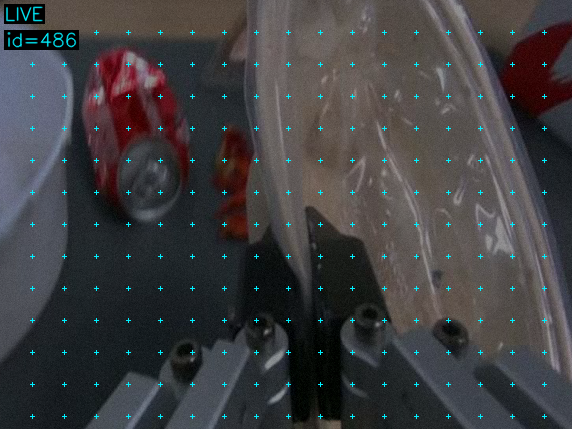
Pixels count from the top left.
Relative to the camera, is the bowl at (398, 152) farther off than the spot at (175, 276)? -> no
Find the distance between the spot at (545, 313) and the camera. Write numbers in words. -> seven inches
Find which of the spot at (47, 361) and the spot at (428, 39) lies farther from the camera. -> the spot at (47, 361)
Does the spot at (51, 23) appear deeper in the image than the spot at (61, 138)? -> yes
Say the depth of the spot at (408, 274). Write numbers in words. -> eight inches
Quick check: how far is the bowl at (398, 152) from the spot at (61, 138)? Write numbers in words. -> seven inches
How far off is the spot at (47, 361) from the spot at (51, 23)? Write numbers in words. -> fourteen inches
